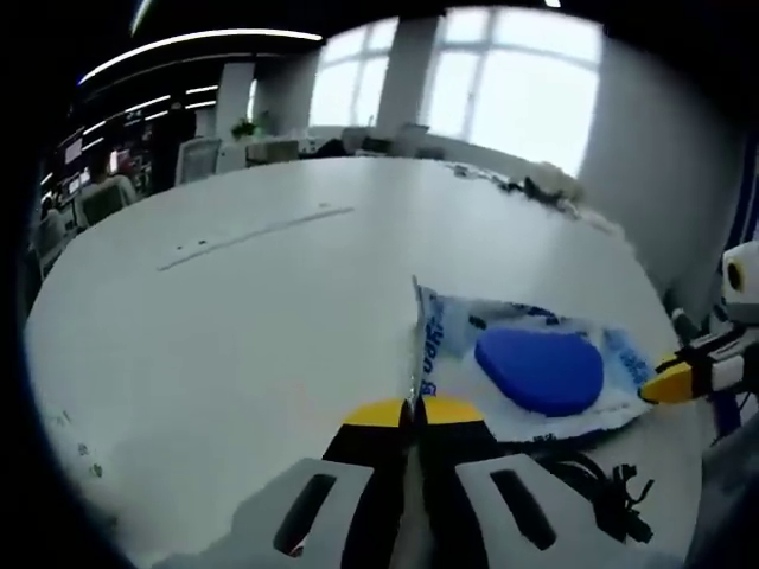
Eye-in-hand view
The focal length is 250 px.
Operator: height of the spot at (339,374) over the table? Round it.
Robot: 0.00 m
